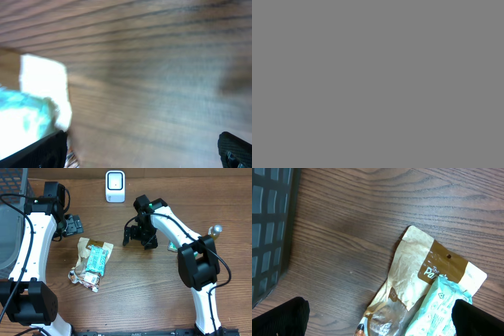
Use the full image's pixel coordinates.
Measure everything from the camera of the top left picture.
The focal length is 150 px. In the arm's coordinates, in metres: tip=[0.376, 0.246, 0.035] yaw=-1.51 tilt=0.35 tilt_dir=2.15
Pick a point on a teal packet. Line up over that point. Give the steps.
Teal packet: at (21, 117)
Going straight down, the gripper lands at: (160, 99)
Error right in the picture ≈ -0.136 m
Error up in the picture ≈ -0.033 m
Picture right, in the arm's axes = (cos(yaw), sin(yaw)) = (cos(-1.51), sin(-1.51)) = (0.061, -0.998)
Picture up, in the arm's axes = (-sin(yaw), cos(yaw)) = (0.998, 0.061)
Move = error right × picture right + error up × picture up = -0.136 × (0.061, -0.998) + (-0.033) × (0.998, 0.061) = (-0.041, 0.134) m
Target = tip + move = (0.376, 0.246) + (-0.041, 0.134) = (0.335, 0.380) m
Length of the move = √((-0.041)² + 0.134²) = 0.140 m
Lined up before the move (within 0.02 m)? 0.140 ≥ 0.02, so no
